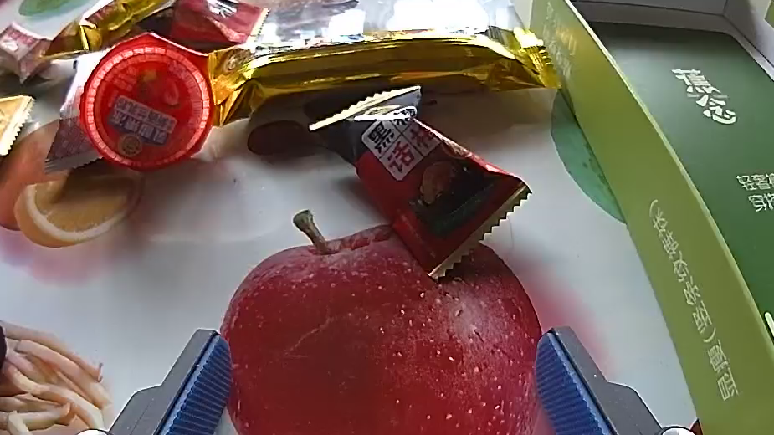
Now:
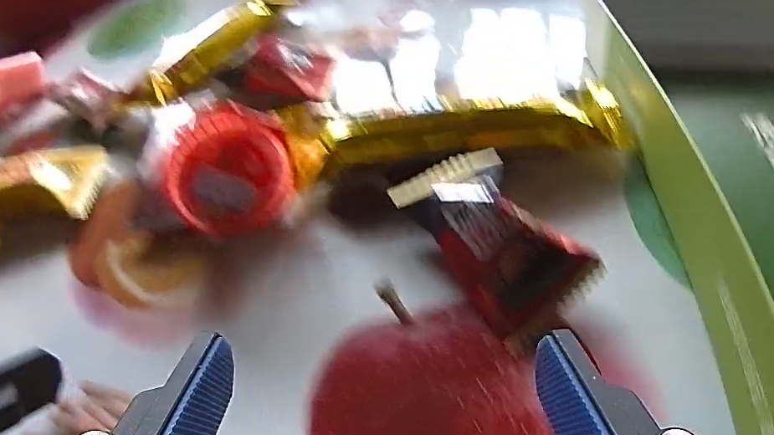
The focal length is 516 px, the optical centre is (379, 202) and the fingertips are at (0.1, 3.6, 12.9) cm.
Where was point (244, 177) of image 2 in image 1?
[162, 109]
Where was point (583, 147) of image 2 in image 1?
[508, 85]
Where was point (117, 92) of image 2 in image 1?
[44, 40]
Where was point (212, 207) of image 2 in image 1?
[128, 140]
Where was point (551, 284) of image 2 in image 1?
[476, 211]
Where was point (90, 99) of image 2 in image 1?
[18, 50]
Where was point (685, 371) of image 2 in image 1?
[621, 300]
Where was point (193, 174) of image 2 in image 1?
[110, 105]
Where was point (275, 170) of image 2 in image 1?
[194, 101]
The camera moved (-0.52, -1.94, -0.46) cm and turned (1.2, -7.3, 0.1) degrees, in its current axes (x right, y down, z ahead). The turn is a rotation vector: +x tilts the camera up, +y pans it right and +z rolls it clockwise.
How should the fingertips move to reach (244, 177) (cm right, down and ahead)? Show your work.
Match in image 1: (162, 109)
Lens distortion: too large to triangulate
Estimated depth ≈ 17.5 cm
Right of the camera = (x − centre x) × depth ÷ focal length = (244 − 379) × 17.5 ÷ 516 = -4.6 cm
Down from the camera = (y − centre y) × depth ÷ focal length = (177 − 202) × 17.5 ÷ 516 = -0.8 cm
From the fingertips = (right, down, depth) − fingertips = (-4.6, -0.8, 17.5) − (0.1, 3.6, 12.9) = (-4.7, -4.4, 4.6) cm
Is that point where the fingertips would close? no
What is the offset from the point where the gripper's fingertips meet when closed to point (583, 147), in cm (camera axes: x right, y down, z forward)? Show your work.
Match in image 1: (508, 85)
Lens distortion: small
Corrected for the turn = (508, 85) rotated by (-1.2, 7.3, -0.1) degrees = (580, 91)
Disparity in y = 91 − 147 = -56 px
Pixels from centre = 91 − 202 = -111 px
Depth = (focal length × move down − pixels from centre × move ahead) ÷ disparity = (516 × (-1.94) − (-111) × (-0.46)) ÷ (-56) = (-1001.04 − 51.06) ÷ (-56) = -1052.1 ÷ (-56) = 18.8 cm
Right of the camera ≈ 7.9 cm
Down from the camera ≈ -2.1 cm
From the fingertips = (right, down, depth) − fingertips = (7.9, -2.1, 18.8) − (0.1, 3.6, 12.9) = (7.8, -5.7, 5.9) cm
Is that point where the fingertips would close? no
